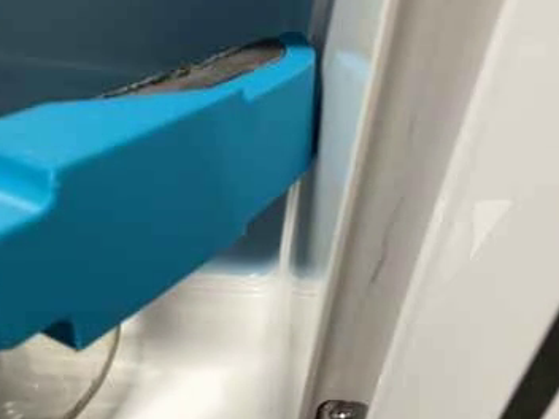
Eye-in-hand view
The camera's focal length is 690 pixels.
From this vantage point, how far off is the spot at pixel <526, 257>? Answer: approx. 94 mm
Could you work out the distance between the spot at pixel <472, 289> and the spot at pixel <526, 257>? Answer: approx. 15 mm
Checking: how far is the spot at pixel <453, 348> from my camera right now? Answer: approx. 115 mm
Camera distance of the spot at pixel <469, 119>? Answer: approx. 100 mm
